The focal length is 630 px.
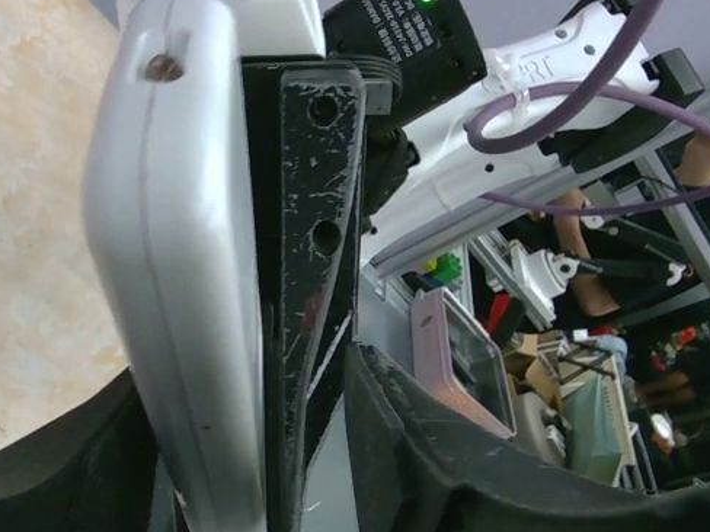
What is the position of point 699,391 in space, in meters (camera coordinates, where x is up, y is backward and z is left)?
(-0.859, -4.607, -2.305)

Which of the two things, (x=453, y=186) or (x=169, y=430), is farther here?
(x=453, y=186)

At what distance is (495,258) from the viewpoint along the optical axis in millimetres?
1462

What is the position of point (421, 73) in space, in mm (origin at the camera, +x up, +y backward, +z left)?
(75, -254, -25)

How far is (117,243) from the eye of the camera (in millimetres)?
68

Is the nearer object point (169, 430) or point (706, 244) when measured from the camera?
point (169, 430)

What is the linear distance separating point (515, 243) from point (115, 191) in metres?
1.560

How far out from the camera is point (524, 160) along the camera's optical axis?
1.596 feet

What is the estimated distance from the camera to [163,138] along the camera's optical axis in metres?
0.071

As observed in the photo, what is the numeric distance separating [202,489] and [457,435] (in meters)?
0.043

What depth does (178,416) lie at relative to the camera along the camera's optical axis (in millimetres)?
88

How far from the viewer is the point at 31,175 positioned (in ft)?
1.641

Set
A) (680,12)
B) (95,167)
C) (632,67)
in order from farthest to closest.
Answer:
(680,12)
(632,67)
(95,167)

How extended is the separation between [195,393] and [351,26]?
20.3 cm

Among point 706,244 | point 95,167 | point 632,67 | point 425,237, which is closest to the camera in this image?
point 95,167

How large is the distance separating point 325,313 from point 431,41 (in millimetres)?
156

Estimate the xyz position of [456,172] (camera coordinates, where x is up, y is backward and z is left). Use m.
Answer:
(0.070, -0.491, -0.074)

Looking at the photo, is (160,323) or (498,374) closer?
(160,323)

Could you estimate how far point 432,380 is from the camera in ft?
2.949

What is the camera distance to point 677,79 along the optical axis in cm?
40.4

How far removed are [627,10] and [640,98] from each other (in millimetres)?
55

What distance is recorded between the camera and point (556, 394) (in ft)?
9.928

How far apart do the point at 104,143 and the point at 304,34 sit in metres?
0.073
